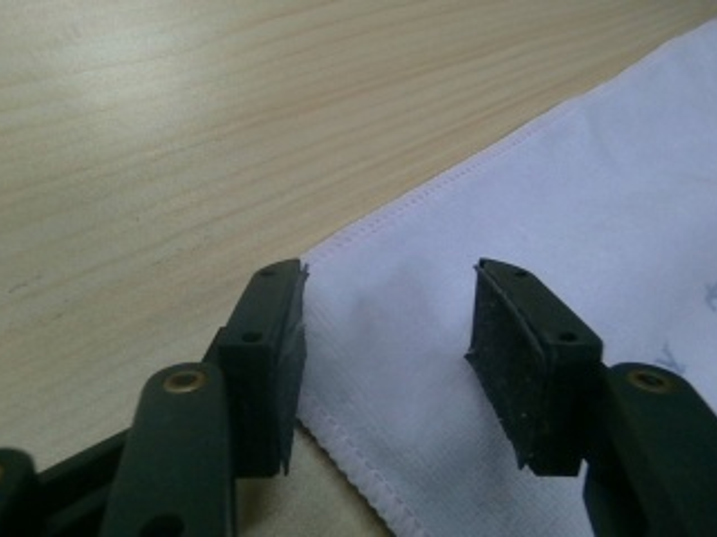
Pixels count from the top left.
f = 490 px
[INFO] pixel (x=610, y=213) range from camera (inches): 7
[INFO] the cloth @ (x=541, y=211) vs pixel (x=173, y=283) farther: cloth @ (x=541, y=211)
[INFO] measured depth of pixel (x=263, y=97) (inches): 6
